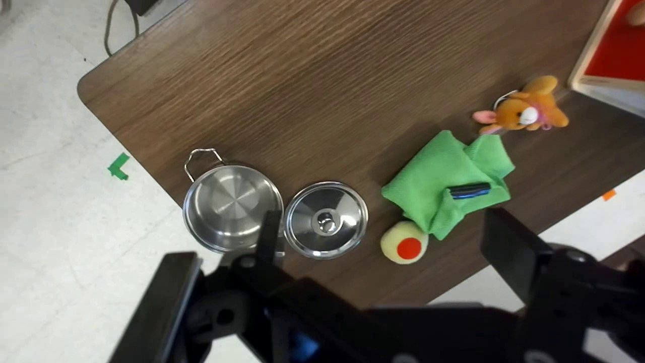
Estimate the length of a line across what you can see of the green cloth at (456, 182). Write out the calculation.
Real size ≈ 13.3 cm
Opposite edges: (415, 223), (501, 139)
Size in the image = √((501 - 415)² + (223 - 139)²) = 120 px
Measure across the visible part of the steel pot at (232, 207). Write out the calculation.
Real size ≈ 9.9 cm
Opposite edges: (204, 246), (244, 165)
Size in the image = √((244 - 204)² + (246 - 165)²) = 90 px
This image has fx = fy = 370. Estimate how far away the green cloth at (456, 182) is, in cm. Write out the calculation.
Depth = focal length · real size / size in the image = 370 · 13.3 / 120 = 41.0 cm
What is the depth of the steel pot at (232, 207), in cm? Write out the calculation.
Depth = focal length · real size / size in the image = 370 · 9.9 / 90 = 40.7 cm
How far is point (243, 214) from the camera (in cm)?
41.9
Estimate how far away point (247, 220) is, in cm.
42.2
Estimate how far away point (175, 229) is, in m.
1.18
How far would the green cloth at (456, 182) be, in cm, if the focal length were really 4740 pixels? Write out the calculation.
Depth = focal length · real size / size in the image = 4740 · 13.3 / 120 = 525.4 cm
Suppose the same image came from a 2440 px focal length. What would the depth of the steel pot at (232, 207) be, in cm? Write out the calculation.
Depth = focal length · real size / size in the image = 2440 · 9.9 / 90 = 268.4 cm
